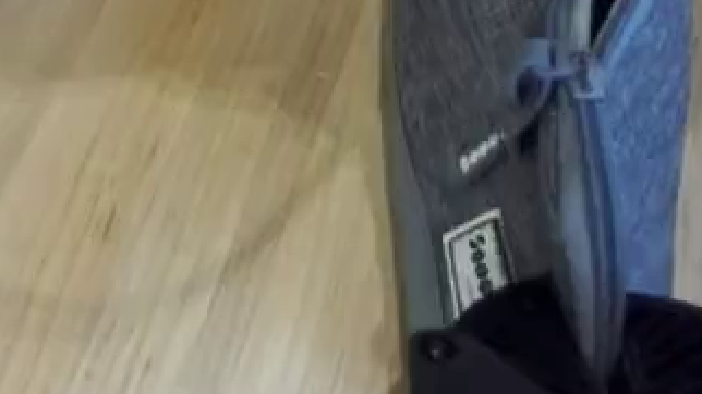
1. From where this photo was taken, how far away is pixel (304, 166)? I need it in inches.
The camera is 11.0 in from pixel (304, 166).
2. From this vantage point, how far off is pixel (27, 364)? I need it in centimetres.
It's 24.5 cm away.
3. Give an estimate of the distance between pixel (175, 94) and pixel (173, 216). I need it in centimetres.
Best guess: 4.8 cm.
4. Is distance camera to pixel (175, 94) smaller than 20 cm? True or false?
false
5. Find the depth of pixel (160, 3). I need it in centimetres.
Pixel (160, 3) sits about 30.7 cm away.
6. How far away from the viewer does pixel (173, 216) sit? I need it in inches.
10.6 in from the camera.
